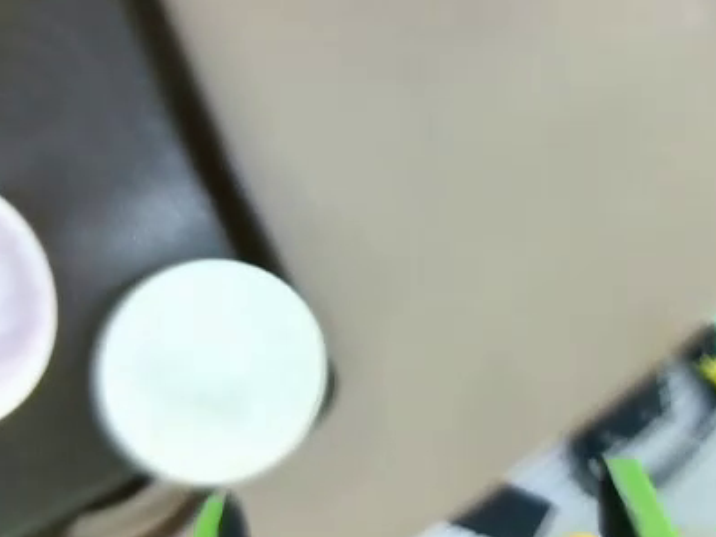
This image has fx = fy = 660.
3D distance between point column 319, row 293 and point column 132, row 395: 130 mm
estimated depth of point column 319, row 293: 397 mm
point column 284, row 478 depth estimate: 400 mm
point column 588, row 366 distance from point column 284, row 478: 242 mm
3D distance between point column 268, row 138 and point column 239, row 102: 27 mm
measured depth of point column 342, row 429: 413 mm
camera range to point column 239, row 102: 365 mm
